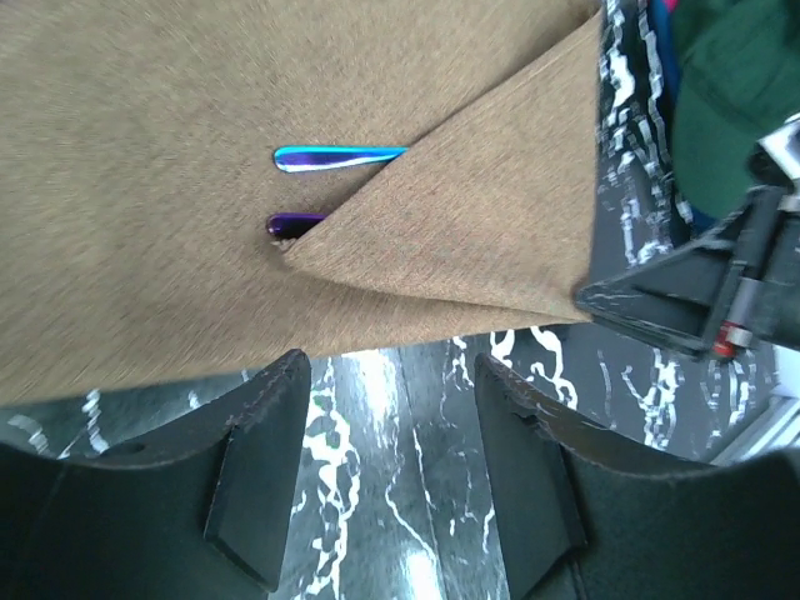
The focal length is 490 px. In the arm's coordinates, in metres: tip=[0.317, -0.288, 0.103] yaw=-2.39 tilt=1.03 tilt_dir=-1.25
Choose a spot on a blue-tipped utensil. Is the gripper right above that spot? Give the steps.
Blue-tipped utensil: at (293, 159)
Where the gripper would land: (280, 349)
Gap right in the image ≈ 0.002 m
Gap up in the image ≈ 0.087 m
Image right, in the arm's axes = (cos(yaw), sin(yaw)) = (cos(-2.39), sin(-2.39)) = (-0.731, -0.683)
Image up, in the arm's axes = (-sin(yaw), cos(yaw)) = (0.683, -0.731)
Move = gap right · image right + gap up · image up = 0.002 · (-0.731, -0.683) + 0.087 · (0.683, -0.731) = (0.058, -0.065) m
Goal = tip + move = (0.317, -0.288) + (0.058, -0.065) = (0.375, -0.353) m
Distance to move = √(0.058² + (-0.065)²) = 0.087 m
Lined up (within 0.02 m)? 0.087 ≥ 0.02, so no
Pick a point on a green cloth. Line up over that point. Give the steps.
Green cloth: at (738, 46)
Where the gripper would land: (280, 349)
Gap right in the image ≈ 0.346 m
Gap up in the image ≈ 0.232 m
Image right, in the arm's axes = (cos(yaw), sin(yaw)) = (cos(-2.39), sin(-2.39)) = (-0.731, -0.683)
Image up, in the arm's axes = (-sin(yaw), cos(yaw)) = (0.683, -0.731)
Move = gap right · image right + gap up · image up = 0.346 · (-0.731, -0.683) + 0.232 · (0.683, -0.731) = (-0.094, -0.406) m
Goal = tip + move = (0.317, -0.288) + (-0.094, -0.406) = (0.223, -0.694) m
Distance to move = √((-0.094)² + (-0.406)²) = 0.417 m
Lined up already (within 0.02 m)? 0.417 ≥ 0.02, so no
